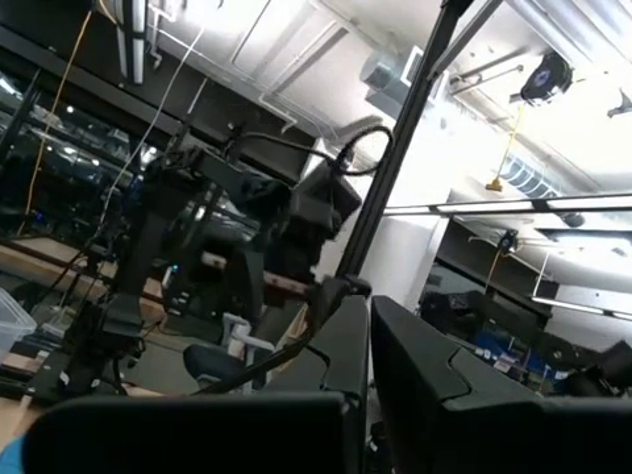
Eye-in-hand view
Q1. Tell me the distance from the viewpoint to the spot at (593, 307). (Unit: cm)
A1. approximately 455.2cm

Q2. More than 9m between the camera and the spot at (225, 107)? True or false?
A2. false

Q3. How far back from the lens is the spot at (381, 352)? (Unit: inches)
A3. approximately 3.5in

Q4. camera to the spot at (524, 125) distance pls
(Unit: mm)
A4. approximately 3111mm

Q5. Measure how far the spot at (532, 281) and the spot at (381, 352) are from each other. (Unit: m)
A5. approximately 5.549m

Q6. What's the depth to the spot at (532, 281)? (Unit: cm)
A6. approximately 497.6cm

